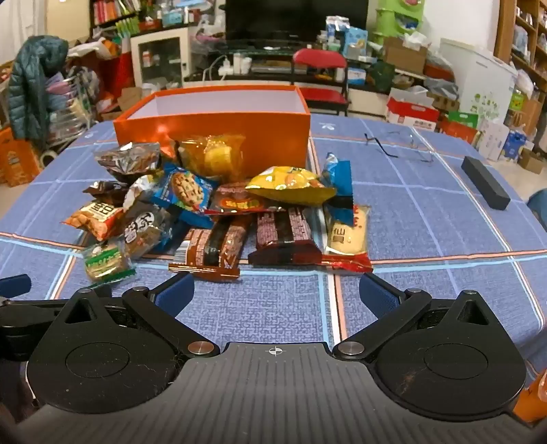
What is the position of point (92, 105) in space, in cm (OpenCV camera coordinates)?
(-117.6, -70.2, 117.6)

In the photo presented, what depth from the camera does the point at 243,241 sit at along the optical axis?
0.928ft

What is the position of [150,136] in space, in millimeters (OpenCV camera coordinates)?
(-183, -114, 317)

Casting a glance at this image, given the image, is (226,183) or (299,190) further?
(226,183)

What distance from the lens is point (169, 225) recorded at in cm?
27.2

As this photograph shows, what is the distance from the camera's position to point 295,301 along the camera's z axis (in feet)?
0.781

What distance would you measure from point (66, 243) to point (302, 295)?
315 millimetres

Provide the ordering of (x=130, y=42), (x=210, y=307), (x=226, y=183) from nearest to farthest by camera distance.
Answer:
(x=210, y=307), (x=226, y=183), (x=130, y=42)

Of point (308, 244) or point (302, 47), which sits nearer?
point (308, 244)

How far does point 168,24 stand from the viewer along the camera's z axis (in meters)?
1.236

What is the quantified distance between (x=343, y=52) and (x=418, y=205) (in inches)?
56.93

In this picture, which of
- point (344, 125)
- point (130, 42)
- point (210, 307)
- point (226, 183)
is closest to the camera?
point (210, 307)

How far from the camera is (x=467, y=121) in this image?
126.9 cm

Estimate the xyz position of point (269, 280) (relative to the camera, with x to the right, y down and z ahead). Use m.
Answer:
(-0.010, 0.064, 0.255)

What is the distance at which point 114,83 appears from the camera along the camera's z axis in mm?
1369

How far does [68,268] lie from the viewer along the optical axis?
23.1 cm

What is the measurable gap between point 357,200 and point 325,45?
57.10 inches

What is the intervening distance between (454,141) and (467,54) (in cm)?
130.9

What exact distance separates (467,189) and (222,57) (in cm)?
160.7

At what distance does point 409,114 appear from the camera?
4.344ft

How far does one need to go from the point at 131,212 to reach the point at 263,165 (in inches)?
7.43

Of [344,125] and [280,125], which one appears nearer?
[280,125]

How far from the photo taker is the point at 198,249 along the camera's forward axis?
0.253 m
